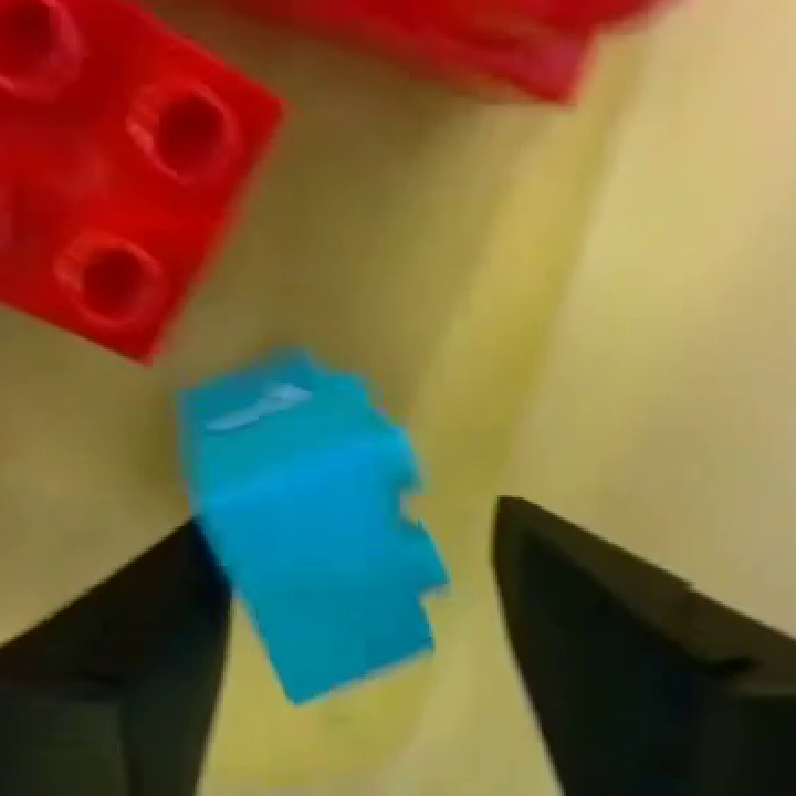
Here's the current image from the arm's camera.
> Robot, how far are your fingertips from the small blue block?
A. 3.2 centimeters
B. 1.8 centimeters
A.
